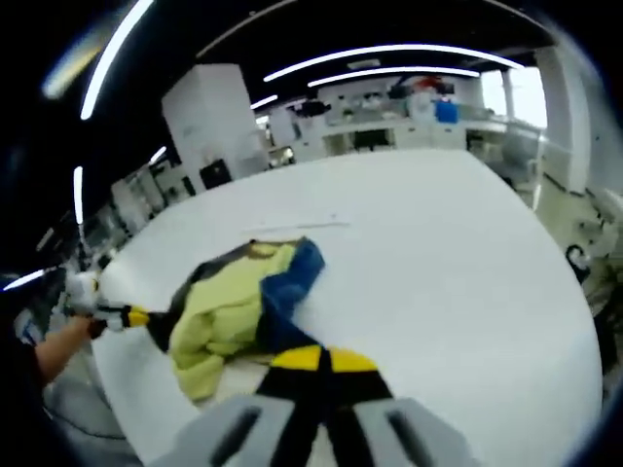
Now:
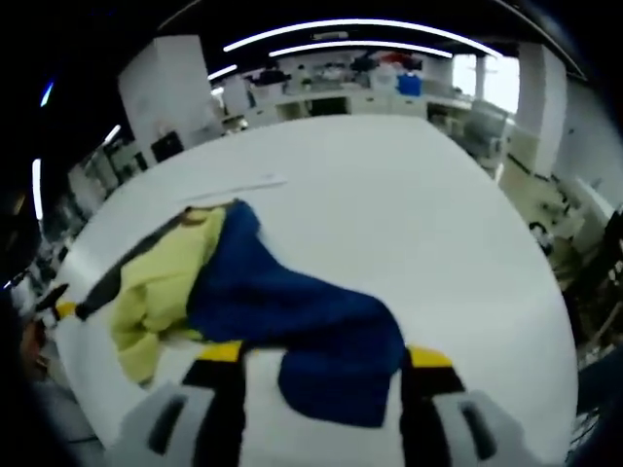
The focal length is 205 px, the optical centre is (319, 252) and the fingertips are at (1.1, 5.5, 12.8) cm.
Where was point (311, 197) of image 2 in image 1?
[374, 238]
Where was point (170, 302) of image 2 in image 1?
[241, 327]
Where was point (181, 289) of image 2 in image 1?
[252, 316]
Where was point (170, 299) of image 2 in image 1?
[241, 325]
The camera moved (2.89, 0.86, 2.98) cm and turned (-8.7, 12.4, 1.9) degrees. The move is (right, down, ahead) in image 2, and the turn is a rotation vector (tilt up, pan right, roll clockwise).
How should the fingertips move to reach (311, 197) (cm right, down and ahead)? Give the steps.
In image 1: (374, 238)
Lens distortion: too large to triangulate
Estimated depth ≈ 32.1 cm
Right of the camera ≈ -1.2 cm
Down from the camera ≈ -9.0 cm
From the fingertips = (right, down, depth) - fingertips = (-1.2, -9.0, 32.1) - (1.1, 5.5, 12.8) = (-2.3, -14.5, 19.3) cm
Is that point where the fingertips would close? no
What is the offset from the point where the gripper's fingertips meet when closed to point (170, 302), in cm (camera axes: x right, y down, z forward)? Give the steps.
In image 1: (241, 327)
Lens distortion: too large to triangulate
Estimated depth ≈ 16.4 cm
Right of the camera ≈ -15.2 cm
Down from the camera ≈ 5.0 cm
From the fingertips = (right, down, depth) - fingertips = (-15.2, 5.0, 16.4) - (1.1, 5.5, 12.8) = (-16.3, -0.5, 3.6) cm
Is that point where the fingertips would close? no
